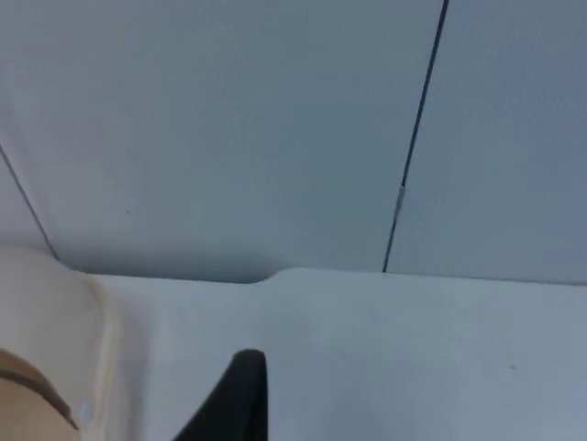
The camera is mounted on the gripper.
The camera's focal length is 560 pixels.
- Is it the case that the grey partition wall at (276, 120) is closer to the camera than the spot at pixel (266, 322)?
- Yep
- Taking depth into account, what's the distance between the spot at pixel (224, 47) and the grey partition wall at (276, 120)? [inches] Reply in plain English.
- Straight-line distance, the spot at pixel (224, 47) to the grey partition wall at (276, 120): 3.2 in.
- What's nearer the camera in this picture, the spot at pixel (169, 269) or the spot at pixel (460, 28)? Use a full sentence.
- Comparing the spot at pixel (169, 269) and the spot at pixel (460, 28), the smaller distance from the camera belongs to the spot at pixel (460, 28).
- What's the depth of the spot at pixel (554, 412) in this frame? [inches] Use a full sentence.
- The estimated depth of the spot at pixel (554, 412) from the camera is 21.4 in.
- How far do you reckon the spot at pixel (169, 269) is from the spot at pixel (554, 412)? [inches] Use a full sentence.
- The distance separating the spot at pixel (169, 269) and the spot at pixel (554, 412) is roughly 17.5 in.
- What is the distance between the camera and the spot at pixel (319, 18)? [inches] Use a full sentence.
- The camera is separated from the spot at pixel (319, 18) by 16.4 in.
